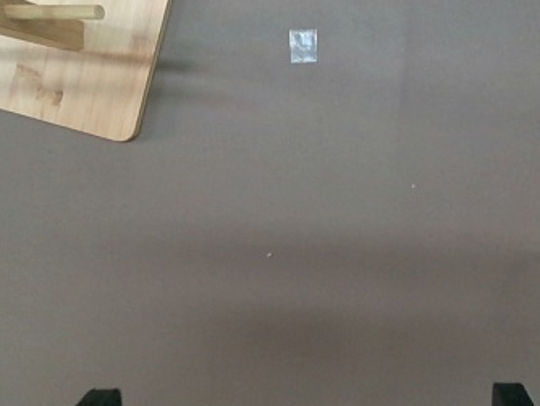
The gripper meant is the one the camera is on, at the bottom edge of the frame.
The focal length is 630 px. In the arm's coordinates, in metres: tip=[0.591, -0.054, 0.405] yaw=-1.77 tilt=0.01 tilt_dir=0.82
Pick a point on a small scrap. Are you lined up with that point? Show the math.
Small scrap: at (301, 46)
Where the gripper would land: (344, 194)
Gap right in the picture ≈ -0.035 m
Gap up in the picture ≈ 0.135 m
Picture right, in the arm's axes = (cos(yaw), sin(yaw)) = (cos(-1.77), sin(-1.77)) = (-0.198, -0.980)
Picture up, in the arm's axes = (-sin(yaw), cos(yaw)) = (0.980, -0.198)
Move = gap right × picture right + gap up × picture up = -0.035 × (-0.198, -0.980) + 0.135 × (0.980, -0.198) = (0.139, 0.008) m
Target = tip + move = (0.591, -0.054) + (0.139, 0.008) = (0.730, -0.046) m
Length of the move = √(0.139² + 0.008²) = 0.139 m
Lined up (within 0.02 m)? 0.139 ≥ 0.02, so no
